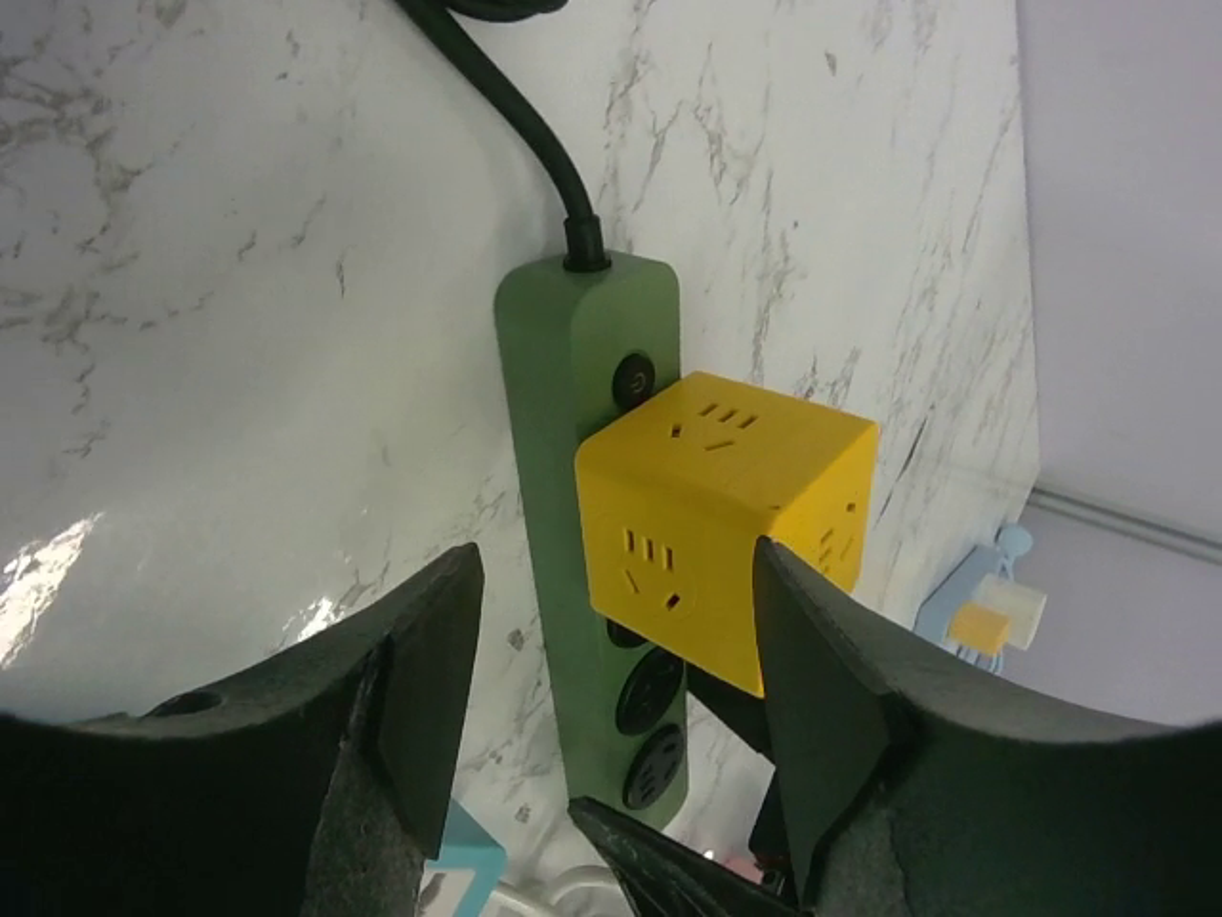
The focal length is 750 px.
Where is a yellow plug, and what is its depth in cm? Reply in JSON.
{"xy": [722, 463], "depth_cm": 18.7}
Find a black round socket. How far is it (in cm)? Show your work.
Location: (634, 381)
Endpoints: (634, 352), (634, 405)
Apparent size = 405 − 352 = 53 px
Real size ≈ 1.5 cm
Depth = focal length × real size ÷ apparent size = 750 × 1.5 ÷ 53 = 21.2 cm
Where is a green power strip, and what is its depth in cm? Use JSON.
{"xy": [587, 339], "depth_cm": 19.3}
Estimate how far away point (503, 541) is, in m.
0.235
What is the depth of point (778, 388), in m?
0.342
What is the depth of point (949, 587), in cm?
71.4
